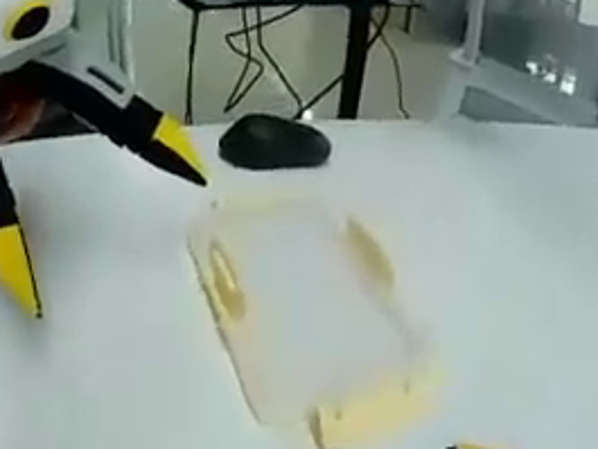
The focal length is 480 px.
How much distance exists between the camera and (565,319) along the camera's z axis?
0.303 meters

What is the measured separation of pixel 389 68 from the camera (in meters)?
3.097

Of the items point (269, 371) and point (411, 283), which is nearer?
point (269, 371)

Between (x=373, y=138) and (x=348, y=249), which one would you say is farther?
(x=373, y=138)

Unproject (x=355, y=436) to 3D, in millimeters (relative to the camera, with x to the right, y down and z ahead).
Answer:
(31, 101, 214)

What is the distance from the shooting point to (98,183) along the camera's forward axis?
14.50 inches

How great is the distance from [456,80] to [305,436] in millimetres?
1173

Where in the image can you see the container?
(296,319)

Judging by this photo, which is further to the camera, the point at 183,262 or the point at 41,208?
the point at 41,208

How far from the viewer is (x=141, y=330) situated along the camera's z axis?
0.253 metres

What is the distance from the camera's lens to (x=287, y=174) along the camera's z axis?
16.31 inches

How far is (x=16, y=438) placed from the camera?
182mm

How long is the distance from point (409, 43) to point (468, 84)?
3.102 metres

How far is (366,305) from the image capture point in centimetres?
29.3

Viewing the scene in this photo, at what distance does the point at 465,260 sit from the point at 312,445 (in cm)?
19.5

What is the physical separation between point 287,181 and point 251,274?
0.401 feet

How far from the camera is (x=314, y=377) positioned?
0.798ft

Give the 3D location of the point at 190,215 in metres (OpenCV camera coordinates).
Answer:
(-0.080, -0.007, 0.347)
